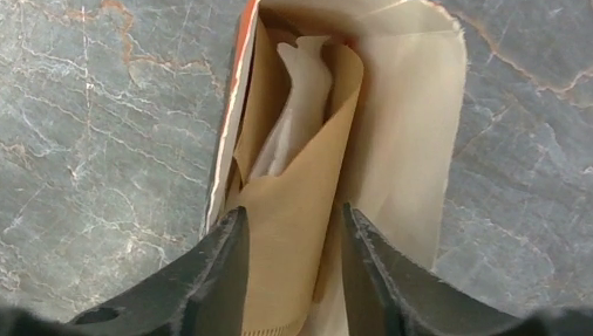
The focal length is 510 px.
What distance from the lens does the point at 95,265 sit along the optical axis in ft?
0.859

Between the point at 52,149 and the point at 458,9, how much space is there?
0.705ft

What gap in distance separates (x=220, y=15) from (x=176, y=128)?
0.194 feet

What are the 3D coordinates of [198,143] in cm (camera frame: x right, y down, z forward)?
(-4.9, -1.2, 25.5)

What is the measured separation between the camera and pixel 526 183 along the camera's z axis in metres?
0.287

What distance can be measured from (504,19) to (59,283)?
0.269 metres

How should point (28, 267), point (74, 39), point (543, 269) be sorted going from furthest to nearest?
point (543, 269) → point (28, 267) → point (74, 39)

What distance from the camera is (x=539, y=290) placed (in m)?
0.305

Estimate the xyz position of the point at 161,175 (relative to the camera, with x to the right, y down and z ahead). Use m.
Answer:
(-0.068, 0.003, 0.256)

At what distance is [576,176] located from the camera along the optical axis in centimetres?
29.0

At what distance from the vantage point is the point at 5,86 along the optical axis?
236mm

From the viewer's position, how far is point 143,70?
24.3 cm

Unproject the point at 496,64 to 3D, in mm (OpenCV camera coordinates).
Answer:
(107, -55, 268)

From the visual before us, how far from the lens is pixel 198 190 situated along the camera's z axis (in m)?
0.260

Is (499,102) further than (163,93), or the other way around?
(499,102)

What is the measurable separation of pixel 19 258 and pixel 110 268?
0.146ft

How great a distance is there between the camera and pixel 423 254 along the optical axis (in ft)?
0.496

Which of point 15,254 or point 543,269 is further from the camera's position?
point 543,269

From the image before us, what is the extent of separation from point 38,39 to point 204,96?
0.080 meters

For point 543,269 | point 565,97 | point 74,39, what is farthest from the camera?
point 543,269

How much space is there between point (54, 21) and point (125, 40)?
33 millimetres

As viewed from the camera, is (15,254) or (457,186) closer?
(15,254)

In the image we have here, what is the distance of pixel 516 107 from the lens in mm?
275
